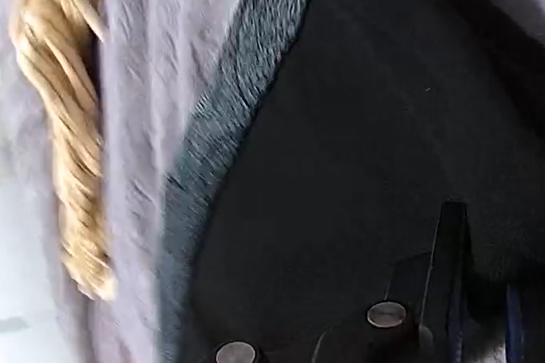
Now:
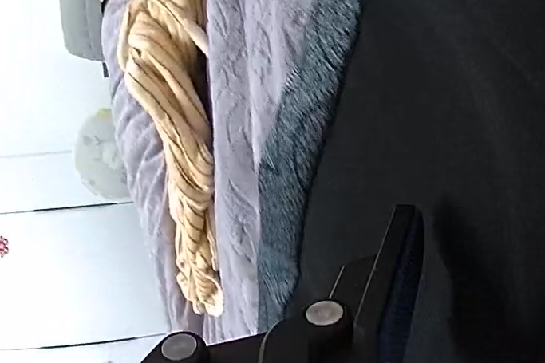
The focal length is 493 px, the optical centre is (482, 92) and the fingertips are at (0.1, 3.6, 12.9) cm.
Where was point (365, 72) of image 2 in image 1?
[277, 114]
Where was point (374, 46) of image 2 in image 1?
[289, 93]
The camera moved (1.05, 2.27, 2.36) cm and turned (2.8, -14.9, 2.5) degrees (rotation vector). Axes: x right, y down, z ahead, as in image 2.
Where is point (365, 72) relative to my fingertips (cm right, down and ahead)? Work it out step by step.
In image 1: (277, 114)
Lens distortion: large, but it has little effect on this depth
Without the rotation = (277, 114) rotated by (-2.8, 14.9, -2.5) degrees = (417, 142)
Shift in y = 142 − 72 = 70 px
Pixels from centre = 142 − 92 = 50 px
Depth = (focal length × move down − pixels from centre × move ahead) / shift = (493 × 2.27 − 50 × 2.36) / 70 = (1119.11 − 118) / 70 = 1001.11 / 70 = 14.3 cm
Right of the camera = (x − centre x) × depth / focal length = (365 − 482) × 14.3 / 493 = -3.4 cm
Down from the camera = (y − centre y) × depth / focal length = (72 − 92) × 14.3 / 493 = -0.6 cm
From the fingertips = (right, down, depth) − fingertips = (-3.4, -0.6, 14.3) − (0.1, 3.6, 12.9) = (-3.5, -4.2, 1.4) cm
Between the fingers? no
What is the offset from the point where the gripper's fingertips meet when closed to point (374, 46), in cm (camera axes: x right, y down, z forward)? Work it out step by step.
In image 1: (289, 93)
Lens distortion: small
Without the rotation = (289, 93) rotated by (-2.8, 14.9, -2.5) degrees = (427, 122)
Shift in y = 122 − 46 = 76 px
Pixels from centre = 122 − 92 = 30 px
Depth = (focal length × move down − pixels from centre × move ahead) / shift = (493 × 2.27 − 30 × 2.36) / 76 = (1119.11 − 70.8) / 76 = 1048.31 / 76 = 13.8 cm
Right of the camera = (x − centre x) × depth / focal length = (374 − 482) × 13.8 / 493 = -3.0 cm
Down from the camera = (y − centre y) × depth / focal length = (46 − 92) × 13.8 / 493 = -1.3 cm
From the fingertips = (right, down, depth) − fingertips = (-3.0, -1.3, 13.8) − (0.1, 3.6, 12.9) = (-3.1, -4.9, 0.9) cm
Between the fingers? no
